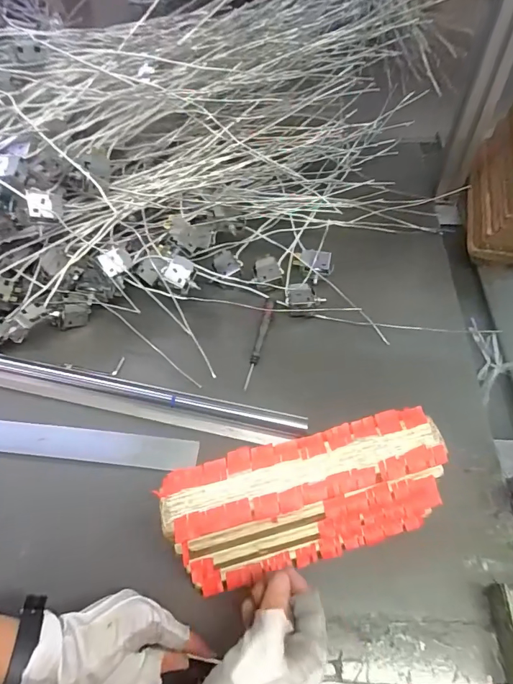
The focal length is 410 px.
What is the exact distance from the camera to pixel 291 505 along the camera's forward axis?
33.9 cm

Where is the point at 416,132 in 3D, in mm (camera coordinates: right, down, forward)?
(366, -481, 947)

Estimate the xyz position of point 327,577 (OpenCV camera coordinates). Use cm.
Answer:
(7.0, 23.3, 41.0)

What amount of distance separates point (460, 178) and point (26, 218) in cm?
64.4

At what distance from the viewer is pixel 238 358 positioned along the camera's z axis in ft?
1.866

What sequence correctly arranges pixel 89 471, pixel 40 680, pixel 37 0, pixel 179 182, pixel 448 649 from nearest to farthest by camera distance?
pixel 40 680
pixel 448 649
pixel 89 471
pixel 179 182
pixel 37 0

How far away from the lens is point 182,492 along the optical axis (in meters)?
0.344

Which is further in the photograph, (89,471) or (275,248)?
(275,248)

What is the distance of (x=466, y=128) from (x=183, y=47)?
428 millimetres

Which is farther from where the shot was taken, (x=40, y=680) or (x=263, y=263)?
(x=263, y=263)

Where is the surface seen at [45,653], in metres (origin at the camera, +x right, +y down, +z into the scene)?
(-0.155, 0.228, 0.306)

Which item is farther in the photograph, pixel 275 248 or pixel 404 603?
pixel 275 248

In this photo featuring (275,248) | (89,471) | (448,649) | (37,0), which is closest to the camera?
(448,649)

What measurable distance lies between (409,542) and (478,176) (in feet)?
1.831

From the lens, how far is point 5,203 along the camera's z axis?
0.516m

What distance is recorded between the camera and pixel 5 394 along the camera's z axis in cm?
54.2

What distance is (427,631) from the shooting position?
1.243 feet

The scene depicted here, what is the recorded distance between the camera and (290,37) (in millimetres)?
534

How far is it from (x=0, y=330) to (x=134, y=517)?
0.295 meters

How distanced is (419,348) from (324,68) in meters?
0.428

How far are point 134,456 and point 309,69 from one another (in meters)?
0.572

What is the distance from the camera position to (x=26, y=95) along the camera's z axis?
0.513 metres

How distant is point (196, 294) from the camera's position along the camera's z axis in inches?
22.23
